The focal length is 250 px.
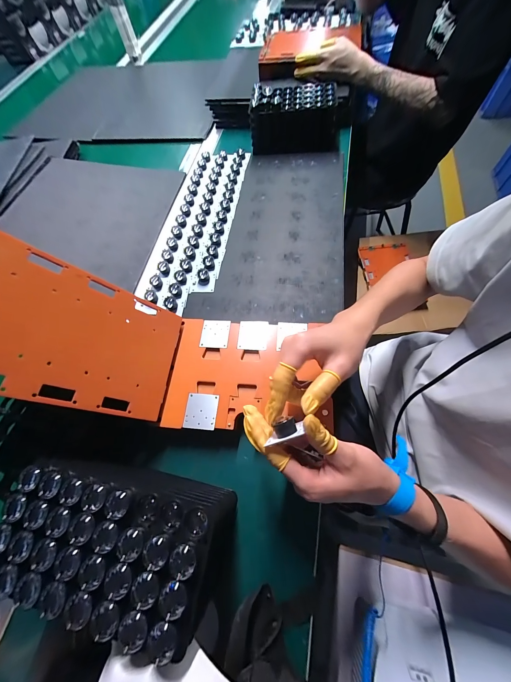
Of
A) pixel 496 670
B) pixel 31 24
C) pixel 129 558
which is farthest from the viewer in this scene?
pixel 31 24

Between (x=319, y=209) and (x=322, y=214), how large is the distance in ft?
0.057

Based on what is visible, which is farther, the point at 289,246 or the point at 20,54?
the point at 20,54

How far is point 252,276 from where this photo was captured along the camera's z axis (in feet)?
1.552

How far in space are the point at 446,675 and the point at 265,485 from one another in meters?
0.306

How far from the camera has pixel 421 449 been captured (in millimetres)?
389

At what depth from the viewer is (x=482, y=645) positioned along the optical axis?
33.2 cm

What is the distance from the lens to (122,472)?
0.330 metres

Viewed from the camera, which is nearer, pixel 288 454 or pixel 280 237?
pixel 288 454

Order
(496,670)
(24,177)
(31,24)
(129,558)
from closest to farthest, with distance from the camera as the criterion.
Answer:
1. (129,558)
2. (496,670)
3. (24,177)
4. (31,24)

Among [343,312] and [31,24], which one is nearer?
[343,312]

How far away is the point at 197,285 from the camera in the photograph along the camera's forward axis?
0.473 meters

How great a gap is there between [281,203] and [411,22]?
52.7 centimetres

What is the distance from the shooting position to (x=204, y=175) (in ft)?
1.969

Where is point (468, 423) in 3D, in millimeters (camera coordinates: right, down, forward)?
(256, 99, 302)

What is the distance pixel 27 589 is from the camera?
202mm

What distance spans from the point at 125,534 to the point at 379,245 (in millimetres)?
977

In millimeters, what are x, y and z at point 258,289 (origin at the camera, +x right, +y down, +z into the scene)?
(5, -93, 459)

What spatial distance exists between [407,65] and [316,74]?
0.682ft

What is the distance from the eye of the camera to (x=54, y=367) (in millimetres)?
274

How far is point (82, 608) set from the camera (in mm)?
194

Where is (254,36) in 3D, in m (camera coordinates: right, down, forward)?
(-0.001, -0.854, 0.706)

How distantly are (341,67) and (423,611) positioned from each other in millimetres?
1040
